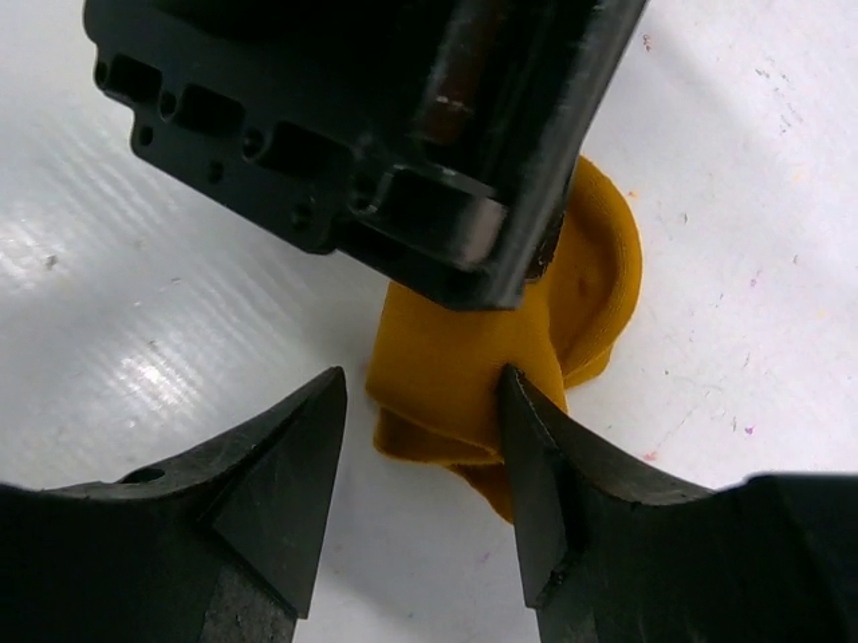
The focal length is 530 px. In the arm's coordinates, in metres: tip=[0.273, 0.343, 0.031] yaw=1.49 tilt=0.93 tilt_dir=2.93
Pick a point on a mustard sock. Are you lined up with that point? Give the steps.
Mustard sock: at (436, 365)
Spot straight below the gripper: (421, 384)
Gap right in the picture: about 0.003 m
Gap up in the picture: about 0.006 m
Picture right, in the arm's axes = (cos(yaw), sin(yaw)) = (cos(1.49), sin(1.49)) = (0.081, 0.997)
Picture up, in the arm's axes = (-sin(yaw), cos(yaw)) = (-0.997, 0.081)
Move = gap right * picture right + gap up * picture up = 0.003 * (0.081, 0.997) + 0.006 * (-0.997, 0.081) = (-0.006, 0.003) m
Target = tip + move = (0.273, 0.343) + (-0.006, 0.003) = (0.267, 0.346) m
Length of the move = sqrt((-0.006)^2 + 0.003^2) = 0.007 m
Lined up (within 0.02 m)? 0.007 < 0.02, so yes
